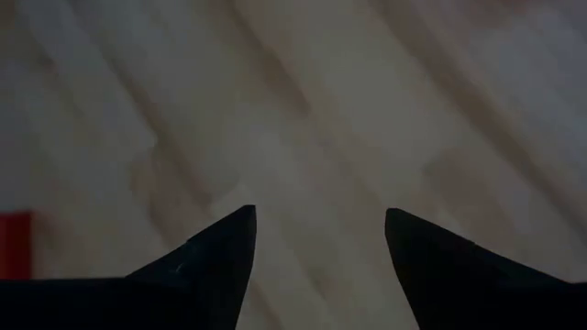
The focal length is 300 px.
Estimate how far the red block sits to the left or right of the gripper tips.
10.4 inches left
What advance is still needed to bring the fingertips level with the red block?
5.4 inches
wrist cam: the red block above or below the jaws' center line, how far
3.3 inches down
